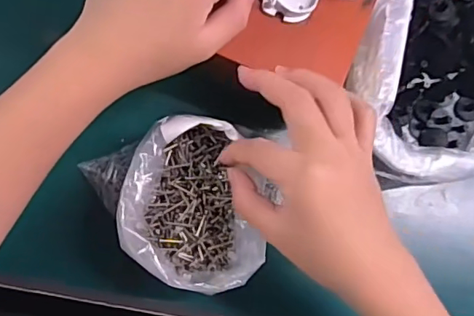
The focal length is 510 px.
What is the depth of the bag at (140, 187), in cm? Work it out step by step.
Edges: (156, 122), (242, 285)
Physical size ≈ 13.0 cm
Apparent size = √((242 − 156)² + (285 − 122)²) = 184 px
Depth = focal length × physical size / apparent size = 510 × 13.0 / 184 = 36.0 cm
